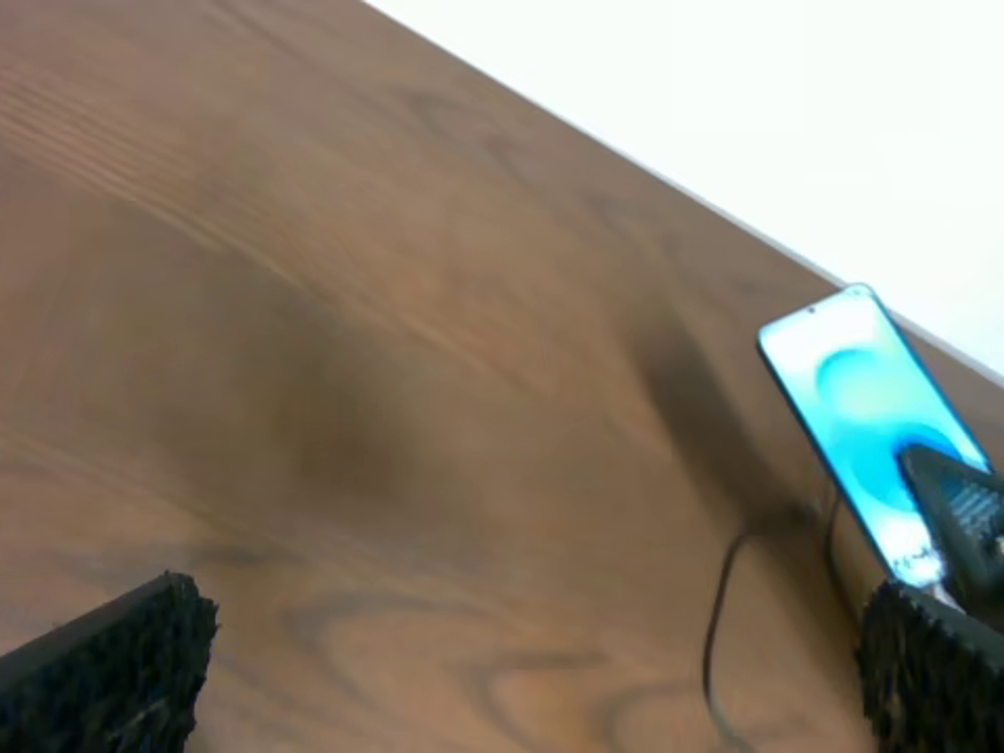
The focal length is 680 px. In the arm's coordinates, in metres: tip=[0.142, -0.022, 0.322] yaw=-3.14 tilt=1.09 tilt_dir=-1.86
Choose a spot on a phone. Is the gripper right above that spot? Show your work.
Phone: pixel (869, 404)
Going straight down, the gripper lands at: (223, 742)
Gap right in the picture ~ 0.260 m
Gap up in the picture ~ 0.162 m
Picture right, in the arm's axes = (cos(yaw), sin(yaw)) = (cos(-3.14), sin(-3.14)) = (-1.000, -0.002)
Picture up, in the arm's axes = (-sin(yaw), cos(yaw)) = (0.002, -1.000)
Move = gap right * picture right + gap up * picture up = 0.260 * (-1.000, -0.002) + 0.162 * (0.002, -1.000) = (-0.260, -0.163) m
Target = tip + move = (0.142, -0.022) + (-0.260, -0.163) = (-0.118, -0.185) m
Distance to move = sqrt((-0.260)**2 + (-0.163)**2) = 0.307 m
Lined up (within 0.02 m)? 0.307 >= 0.02, so no
